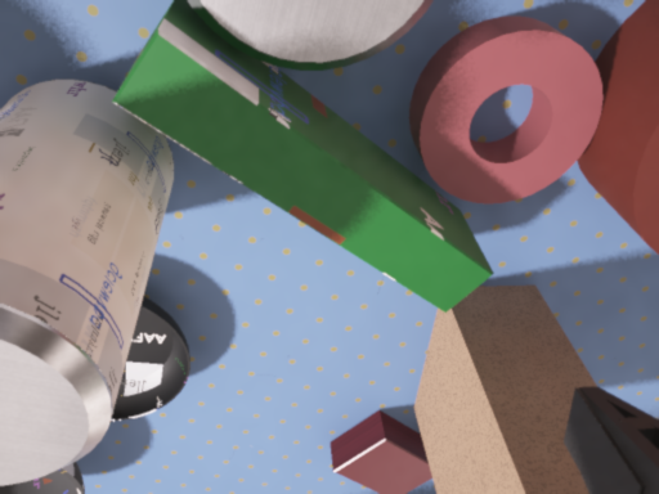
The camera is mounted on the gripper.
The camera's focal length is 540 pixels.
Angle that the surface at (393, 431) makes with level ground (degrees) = 90
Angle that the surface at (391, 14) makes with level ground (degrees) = 0
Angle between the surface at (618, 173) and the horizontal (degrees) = 90
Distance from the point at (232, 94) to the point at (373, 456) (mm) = 245
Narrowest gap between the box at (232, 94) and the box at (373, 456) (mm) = 125
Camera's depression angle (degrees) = 53
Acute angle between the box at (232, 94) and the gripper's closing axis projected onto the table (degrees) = 41
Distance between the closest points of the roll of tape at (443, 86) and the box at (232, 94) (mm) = 7
